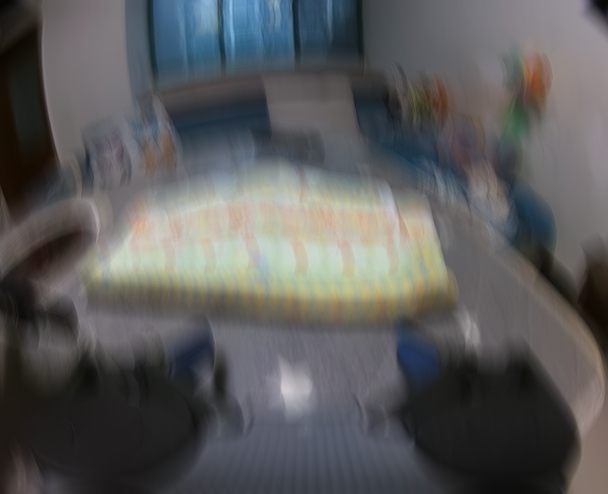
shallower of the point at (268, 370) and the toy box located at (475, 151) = point at (268, 370)
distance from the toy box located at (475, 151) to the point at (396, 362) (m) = 1.343
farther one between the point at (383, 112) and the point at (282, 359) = point at (383, 112)
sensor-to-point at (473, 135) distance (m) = 1.065
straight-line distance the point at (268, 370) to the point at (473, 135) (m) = 1.398
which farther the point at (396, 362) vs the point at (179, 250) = point at (179, 250)
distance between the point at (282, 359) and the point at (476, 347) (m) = 0.124
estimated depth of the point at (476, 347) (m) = 0.152
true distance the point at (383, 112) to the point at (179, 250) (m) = 2.090
